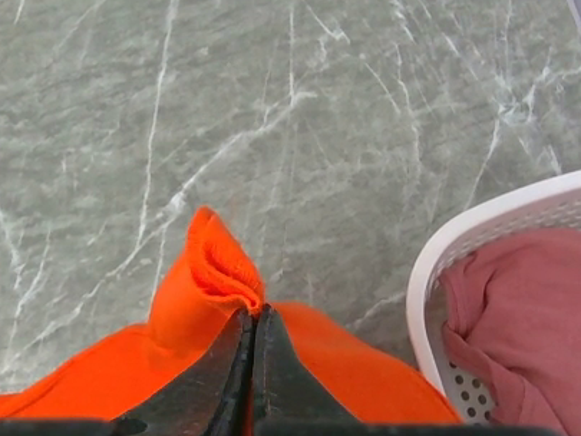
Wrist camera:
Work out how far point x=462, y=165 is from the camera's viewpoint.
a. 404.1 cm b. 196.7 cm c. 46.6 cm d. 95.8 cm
c
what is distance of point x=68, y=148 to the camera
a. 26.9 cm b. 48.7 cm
b
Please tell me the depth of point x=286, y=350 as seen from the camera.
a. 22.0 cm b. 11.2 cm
b
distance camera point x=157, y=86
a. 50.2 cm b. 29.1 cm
a
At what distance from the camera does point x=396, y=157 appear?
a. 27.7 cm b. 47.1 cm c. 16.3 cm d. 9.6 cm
b
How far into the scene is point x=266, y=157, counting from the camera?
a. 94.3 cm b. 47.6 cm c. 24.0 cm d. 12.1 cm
b
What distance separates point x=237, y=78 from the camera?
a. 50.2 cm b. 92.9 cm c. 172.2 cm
a
